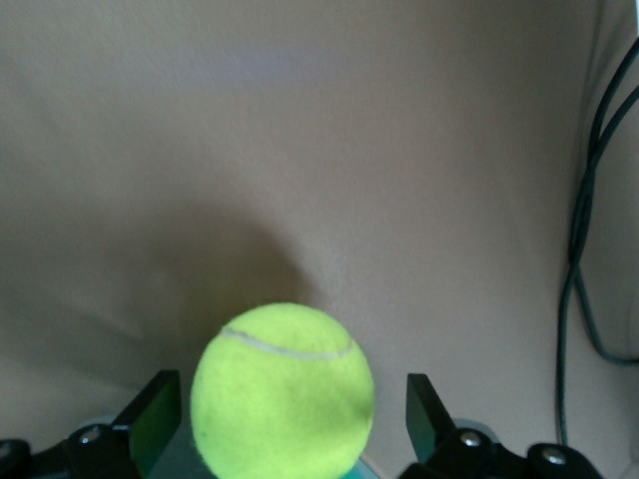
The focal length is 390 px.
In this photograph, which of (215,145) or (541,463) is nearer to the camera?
(541,463)

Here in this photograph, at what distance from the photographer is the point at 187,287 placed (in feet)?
0.51

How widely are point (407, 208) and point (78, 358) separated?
0.507ft

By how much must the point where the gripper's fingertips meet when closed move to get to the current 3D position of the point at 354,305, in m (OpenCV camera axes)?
(0.027, -0.028, 0.029)

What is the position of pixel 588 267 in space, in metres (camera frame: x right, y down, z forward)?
(0.187, 0.019, 0.268)

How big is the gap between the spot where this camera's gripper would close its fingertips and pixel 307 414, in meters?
0.04

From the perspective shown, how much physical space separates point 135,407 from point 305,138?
11.5 centimetres

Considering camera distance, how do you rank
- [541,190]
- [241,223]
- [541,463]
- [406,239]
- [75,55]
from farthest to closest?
[541,190]
[406,239]
[241,223]
[75,55]
[541,463]

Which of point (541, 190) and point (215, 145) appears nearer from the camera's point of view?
point (215, 145)

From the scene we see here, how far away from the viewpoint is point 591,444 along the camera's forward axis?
34.1 centimetres

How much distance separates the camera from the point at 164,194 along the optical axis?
142 mm

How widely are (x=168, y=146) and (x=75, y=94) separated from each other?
0.103ft

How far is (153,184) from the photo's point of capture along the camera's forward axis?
5.51 inches

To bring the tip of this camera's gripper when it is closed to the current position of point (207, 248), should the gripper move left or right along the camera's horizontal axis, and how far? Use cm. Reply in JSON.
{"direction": "left", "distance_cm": 3.5}

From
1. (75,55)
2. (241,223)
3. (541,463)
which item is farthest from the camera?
(241,223)

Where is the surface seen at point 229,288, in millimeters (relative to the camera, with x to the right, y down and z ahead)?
(-39, 20, 163)

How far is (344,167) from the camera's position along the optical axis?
17.0cm

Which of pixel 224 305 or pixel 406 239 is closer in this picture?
pixel 224 305

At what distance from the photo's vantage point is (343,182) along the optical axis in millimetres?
172

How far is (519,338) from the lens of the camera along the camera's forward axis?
0.26 m

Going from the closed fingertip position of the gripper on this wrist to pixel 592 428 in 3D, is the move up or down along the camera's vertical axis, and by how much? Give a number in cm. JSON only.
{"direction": "down", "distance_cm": 10.4}

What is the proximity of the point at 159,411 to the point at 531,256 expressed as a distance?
221mm

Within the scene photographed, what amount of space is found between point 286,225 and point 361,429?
8.5cm

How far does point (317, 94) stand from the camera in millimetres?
156

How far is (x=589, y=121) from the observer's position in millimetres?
229

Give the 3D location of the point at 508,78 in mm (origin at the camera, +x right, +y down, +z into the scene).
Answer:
(95, -83, 195)

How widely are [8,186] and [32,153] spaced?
0.01 m
